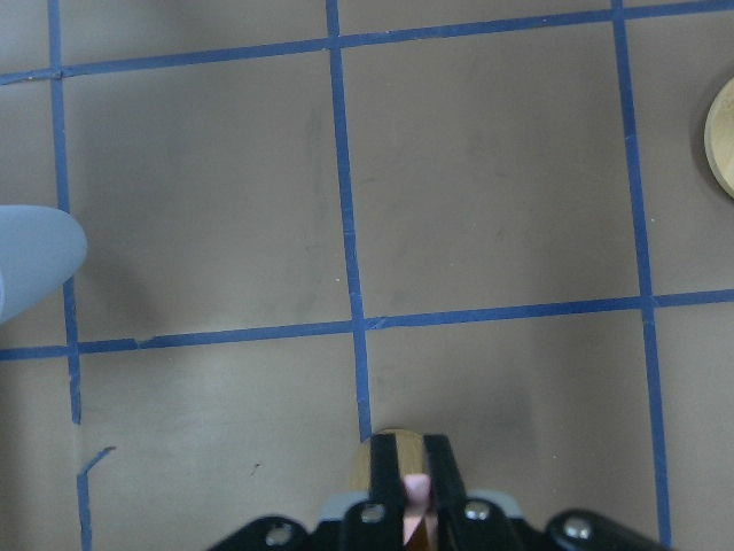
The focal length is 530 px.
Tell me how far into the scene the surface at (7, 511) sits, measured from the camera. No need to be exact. 0.45 m
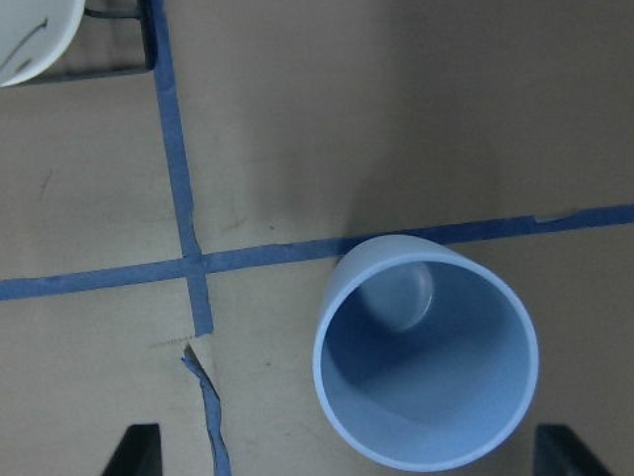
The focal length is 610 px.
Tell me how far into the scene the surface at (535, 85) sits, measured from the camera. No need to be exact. 0.28 m
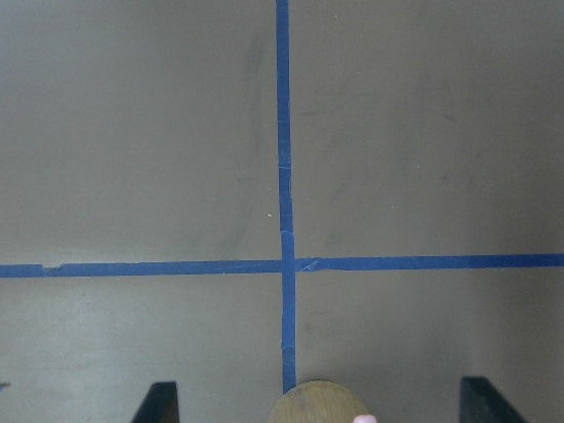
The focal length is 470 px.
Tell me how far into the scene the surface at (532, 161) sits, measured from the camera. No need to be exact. 0.37 m
